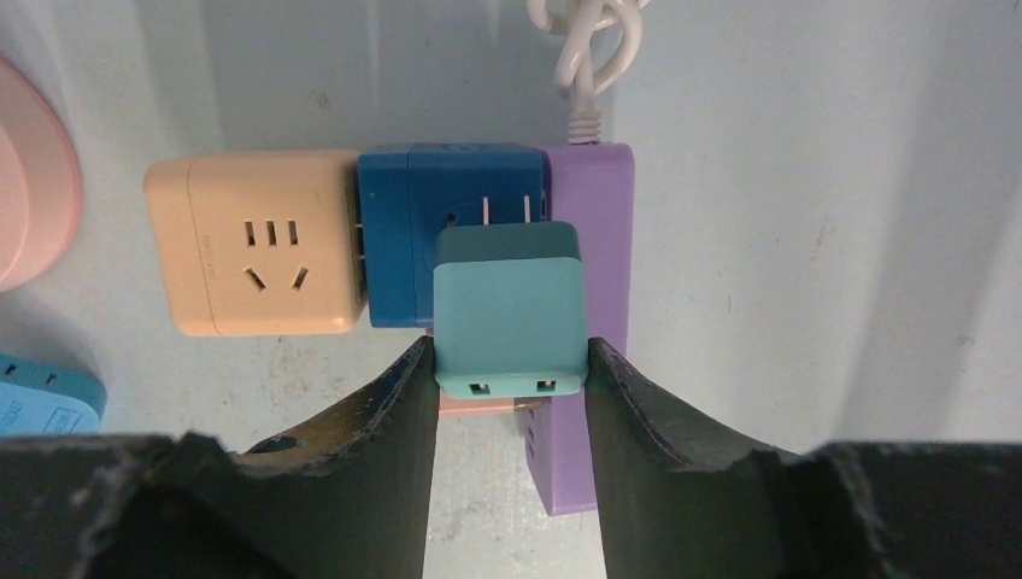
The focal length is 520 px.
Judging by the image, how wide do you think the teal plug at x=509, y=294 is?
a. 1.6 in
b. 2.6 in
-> a
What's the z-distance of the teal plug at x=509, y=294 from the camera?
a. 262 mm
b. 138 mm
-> b
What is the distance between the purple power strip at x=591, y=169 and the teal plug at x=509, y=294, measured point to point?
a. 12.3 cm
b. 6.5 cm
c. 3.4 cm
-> b
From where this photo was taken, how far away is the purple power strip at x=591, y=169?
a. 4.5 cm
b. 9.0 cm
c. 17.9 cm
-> c
